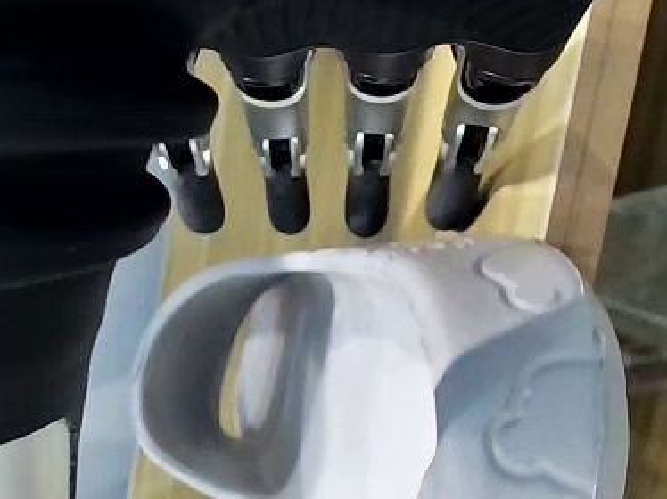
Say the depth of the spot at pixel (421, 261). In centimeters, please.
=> roughly 10.8 cm
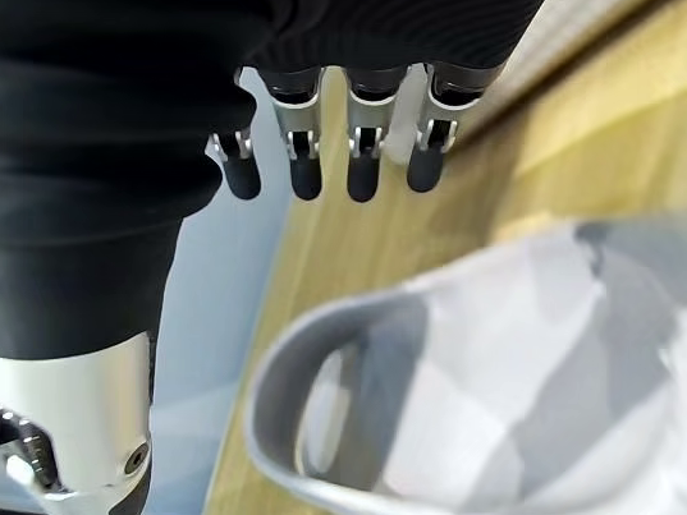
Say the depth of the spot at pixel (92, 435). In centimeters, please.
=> roughly 6.8 cm
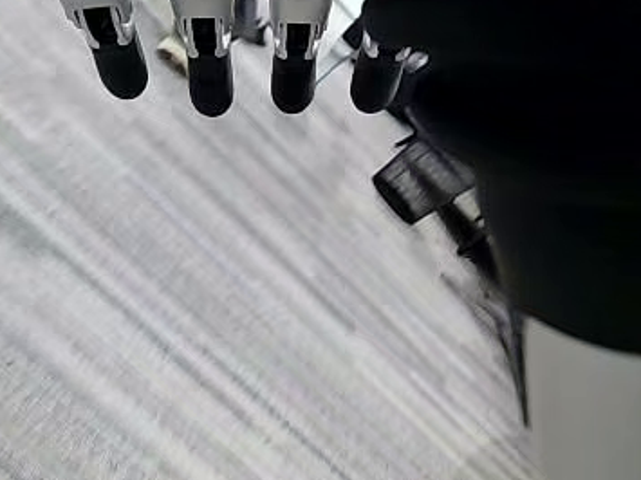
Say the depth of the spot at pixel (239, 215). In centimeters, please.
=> roughly 79.2 cm
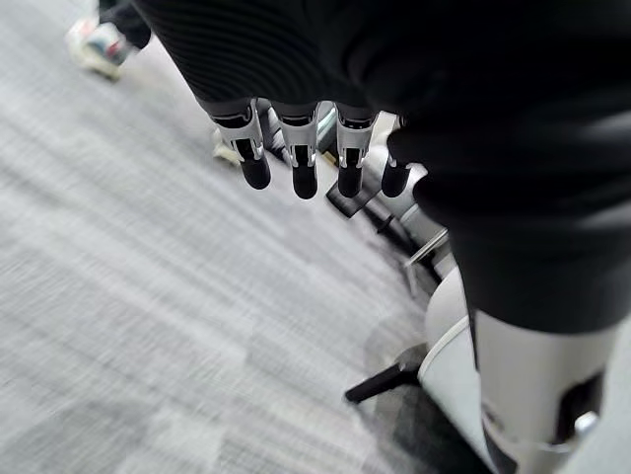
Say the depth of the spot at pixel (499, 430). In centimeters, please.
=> roughly 8.9 cm
